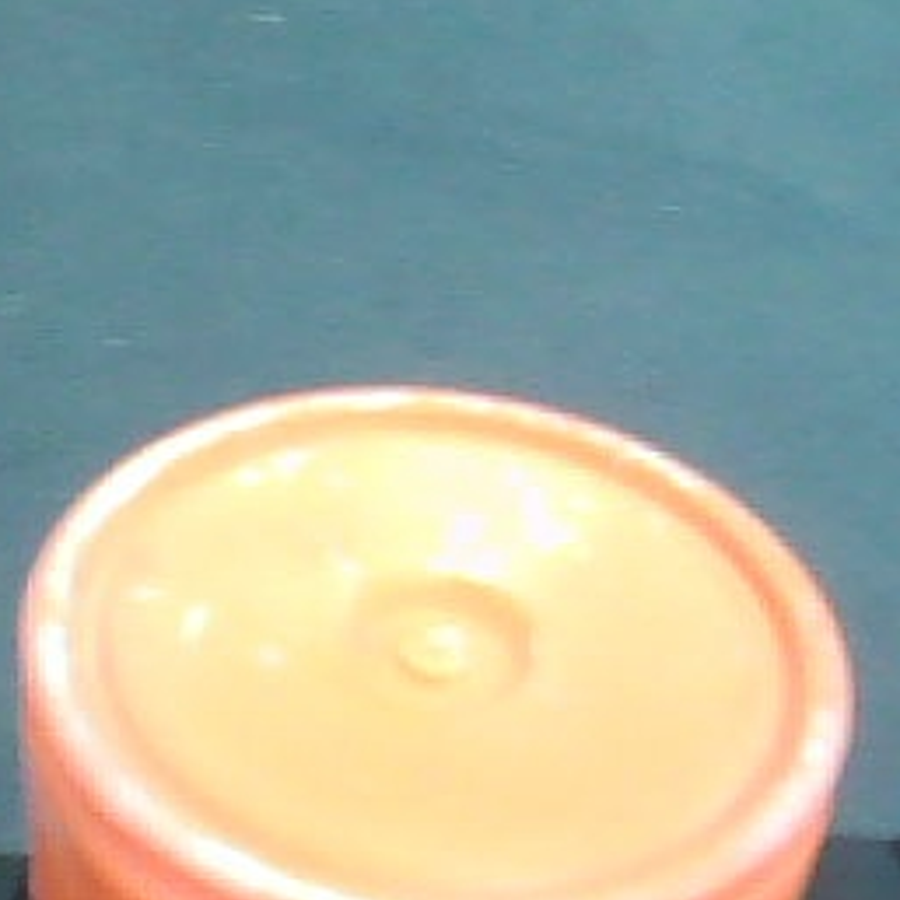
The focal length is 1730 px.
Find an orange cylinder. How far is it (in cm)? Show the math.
Pixel: (442, 709)
Endpoints: (33, 885), (803, 885)
Size in the image = 803 − 33 = 770 px
Real size ≈ 4.0 cm
Distance from the camera = focal length × real size ÷ size in the image = 1730 × 4.0 ÷ 770 = 9.0 cm
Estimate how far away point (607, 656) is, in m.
0.093
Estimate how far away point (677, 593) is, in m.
0.097
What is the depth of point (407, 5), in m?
0.679
